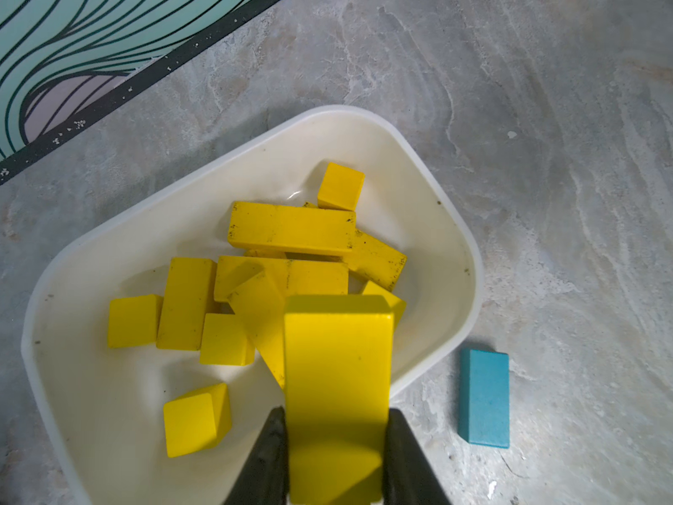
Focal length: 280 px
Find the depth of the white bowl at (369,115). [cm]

~18.7 cm

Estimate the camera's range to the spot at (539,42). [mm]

~295 mm

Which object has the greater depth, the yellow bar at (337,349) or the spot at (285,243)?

The spot at (285,243)

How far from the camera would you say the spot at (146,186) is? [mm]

~239 mm

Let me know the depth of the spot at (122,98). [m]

~0.267 m

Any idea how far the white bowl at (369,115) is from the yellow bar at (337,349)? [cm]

~15.8 cm

